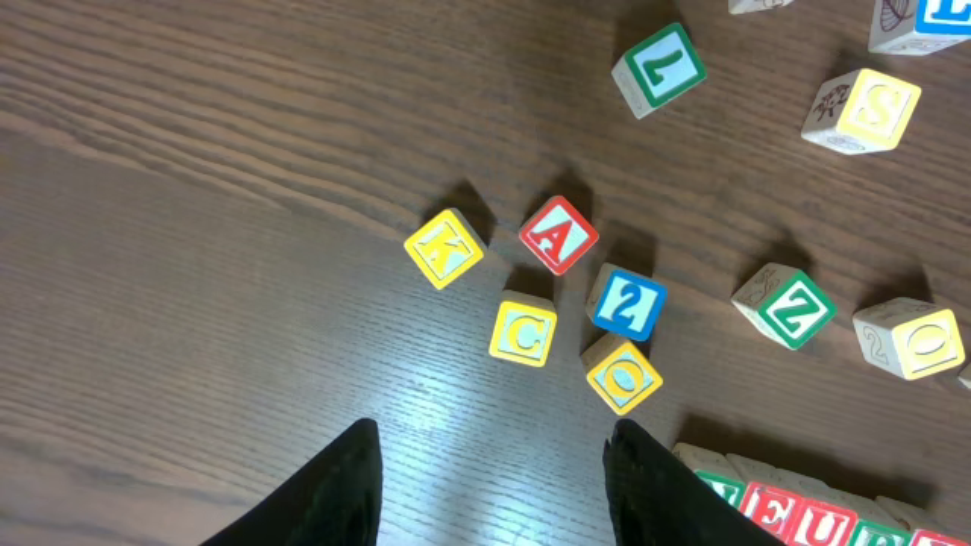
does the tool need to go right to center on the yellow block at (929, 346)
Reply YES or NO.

YES

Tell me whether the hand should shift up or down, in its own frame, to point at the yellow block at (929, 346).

down

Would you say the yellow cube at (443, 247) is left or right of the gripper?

left

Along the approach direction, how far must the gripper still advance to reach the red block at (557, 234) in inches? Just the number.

6.1

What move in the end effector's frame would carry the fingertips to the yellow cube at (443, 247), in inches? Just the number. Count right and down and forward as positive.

-0.9, 1.0, 6.1

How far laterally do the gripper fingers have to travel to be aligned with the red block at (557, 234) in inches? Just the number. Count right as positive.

1.3

